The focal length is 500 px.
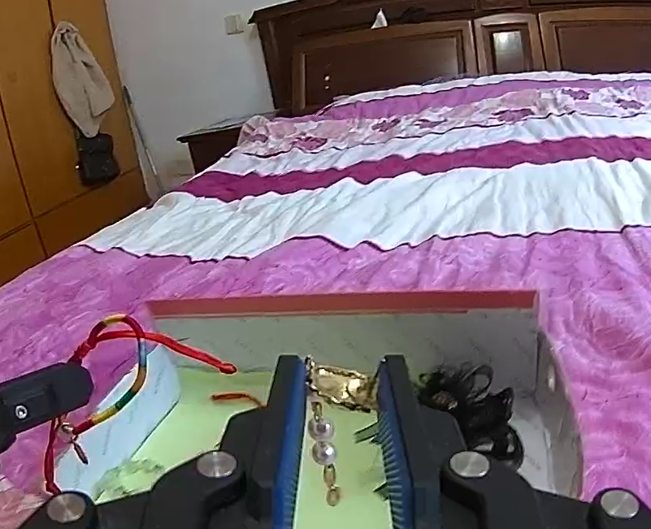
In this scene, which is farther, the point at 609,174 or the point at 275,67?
the point at 275,67

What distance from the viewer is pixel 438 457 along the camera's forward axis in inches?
3.17

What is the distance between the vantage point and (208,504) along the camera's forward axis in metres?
0.07

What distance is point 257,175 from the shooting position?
1.08 meters

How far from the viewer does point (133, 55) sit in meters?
2.26

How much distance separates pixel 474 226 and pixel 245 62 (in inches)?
72.38

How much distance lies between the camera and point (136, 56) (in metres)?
2.26

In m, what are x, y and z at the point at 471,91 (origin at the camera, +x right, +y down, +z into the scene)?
(0.437, -0.516, 1.386)

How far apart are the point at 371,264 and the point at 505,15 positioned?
155.9 centimetres

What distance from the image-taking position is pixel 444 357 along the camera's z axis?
0.29 m

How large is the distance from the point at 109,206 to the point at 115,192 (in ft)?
0.28

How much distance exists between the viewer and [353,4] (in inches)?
70.88

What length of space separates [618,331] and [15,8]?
2.39m

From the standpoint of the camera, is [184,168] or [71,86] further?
[184,168]

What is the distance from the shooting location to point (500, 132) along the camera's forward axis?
101.9cm

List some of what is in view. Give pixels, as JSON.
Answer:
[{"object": "pearl chain", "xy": [325, 442]}, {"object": "braided cord bracelet", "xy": [142, 365]}]

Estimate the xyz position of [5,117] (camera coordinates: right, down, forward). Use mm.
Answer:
(-1355, -605, 1724)

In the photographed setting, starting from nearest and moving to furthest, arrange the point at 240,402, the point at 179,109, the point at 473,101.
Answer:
the point at 240,402
the point at 473,101
the point at 179,109
